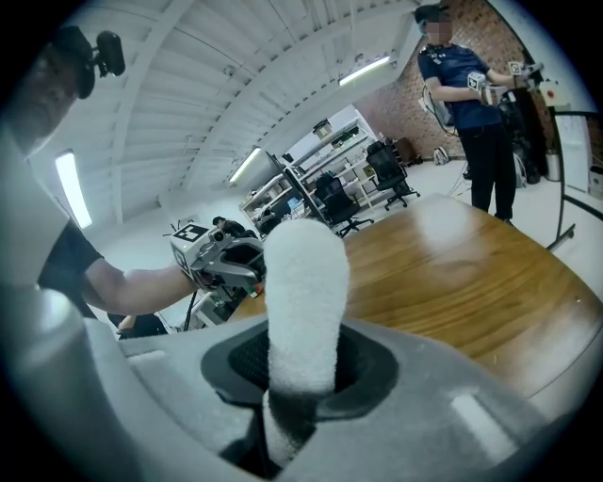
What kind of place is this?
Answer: It is an indoor workspace with office chairs, shelves and a brick wall.
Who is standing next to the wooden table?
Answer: A person in a dark blue shirt and a cap is standing next to the table.
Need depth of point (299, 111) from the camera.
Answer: Somewhere near 2.64m.
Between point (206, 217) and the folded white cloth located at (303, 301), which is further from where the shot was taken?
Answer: I'd go with point (206, 217).
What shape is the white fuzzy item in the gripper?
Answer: It is long and narrow with a rounded top.
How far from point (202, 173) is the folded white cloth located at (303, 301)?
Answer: approx 3.87m
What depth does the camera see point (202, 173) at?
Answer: About 2.70m.
